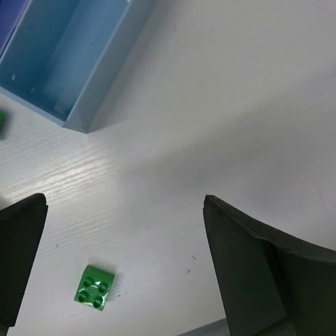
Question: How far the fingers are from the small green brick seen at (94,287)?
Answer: 166 mm

